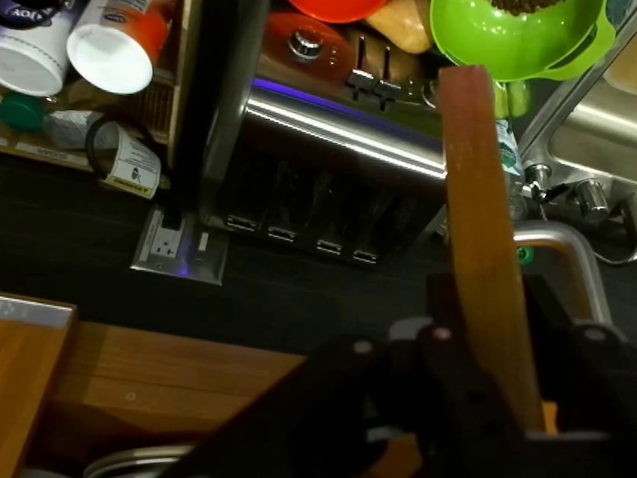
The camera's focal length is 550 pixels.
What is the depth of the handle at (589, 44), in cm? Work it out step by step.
True span ≈ 9.2 cm
Endpoints: (555, 80), (610, 23)
Span in the image = √((610 - 555)² + (80 - 23)²) = 79 px
Depth = focal length · true span / span in the image = 550 · 9.2 / 79 = 64.1 cm
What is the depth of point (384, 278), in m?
0.879
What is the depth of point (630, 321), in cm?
103.5
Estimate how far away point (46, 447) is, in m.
0.420
